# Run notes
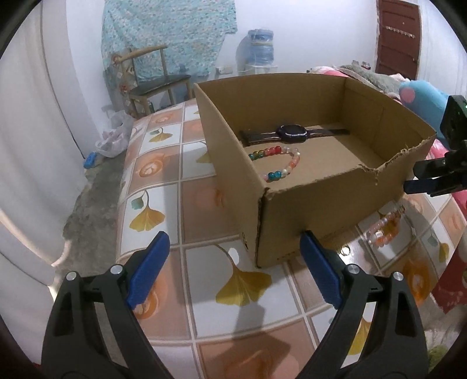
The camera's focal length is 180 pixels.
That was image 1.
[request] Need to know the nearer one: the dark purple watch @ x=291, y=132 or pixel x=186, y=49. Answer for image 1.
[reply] dark purple watch @ x=291, y=132
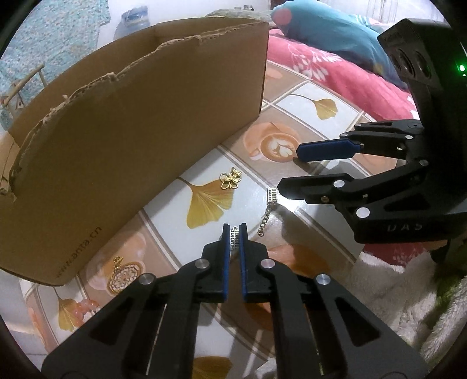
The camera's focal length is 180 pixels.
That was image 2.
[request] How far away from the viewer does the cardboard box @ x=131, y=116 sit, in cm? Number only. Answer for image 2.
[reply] 8.1
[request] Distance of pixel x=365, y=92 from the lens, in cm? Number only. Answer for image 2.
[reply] 22.7
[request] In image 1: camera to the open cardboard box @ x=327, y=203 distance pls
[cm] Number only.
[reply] 10.0
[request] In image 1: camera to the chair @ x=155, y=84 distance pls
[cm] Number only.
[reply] 102.6
